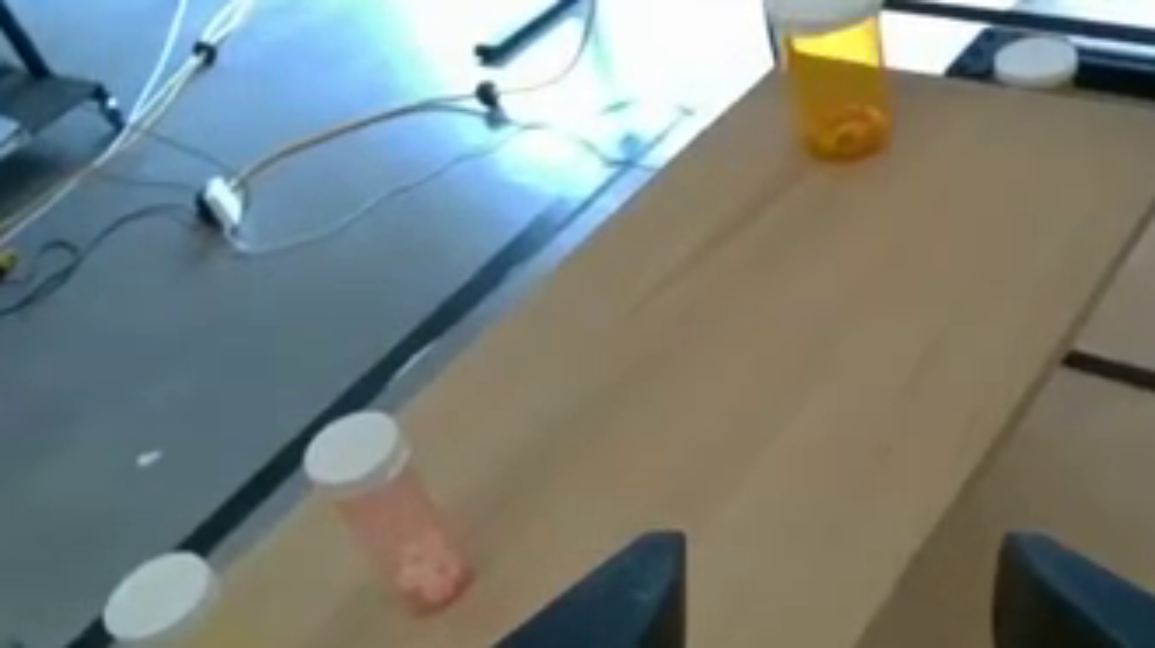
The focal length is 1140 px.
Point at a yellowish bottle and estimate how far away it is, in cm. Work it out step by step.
Pixel: (820, 8)
Opposite edges: (786, 68), (884, 59)
Size in pixels = √((884 − 786)² + (68 − 59)²) = 98 px
Actual size ≈ 3.9 cm
Depth = focal length × actual size / size in pixels = 1140 × 3.9 / 98 = 45.4 cm
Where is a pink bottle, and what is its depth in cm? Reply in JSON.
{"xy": [362, 478], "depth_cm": 30.5}
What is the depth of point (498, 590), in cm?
34.8
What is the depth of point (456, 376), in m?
0.42
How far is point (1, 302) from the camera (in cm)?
272.8
